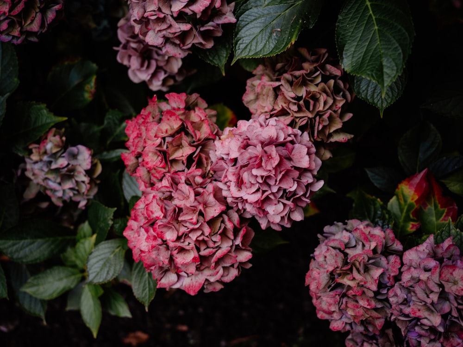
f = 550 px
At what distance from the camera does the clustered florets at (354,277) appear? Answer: 0.633 m
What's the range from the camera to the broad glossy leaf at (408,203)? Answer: 0.729 m
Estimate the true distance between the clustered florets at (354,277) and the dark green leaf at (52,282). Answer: 0.485 m
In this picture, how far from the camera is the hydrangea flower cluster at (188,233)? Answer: 0.634 m
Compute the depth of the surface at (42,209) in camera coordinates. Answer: 0.900 m
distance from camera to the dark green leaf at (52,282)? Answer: 0.866 m
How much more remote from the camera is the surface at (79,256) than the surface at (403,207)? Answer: 0.128 m
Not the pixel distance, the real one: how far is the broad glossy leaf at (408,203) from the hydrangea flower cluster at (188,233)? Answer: 0.300 m
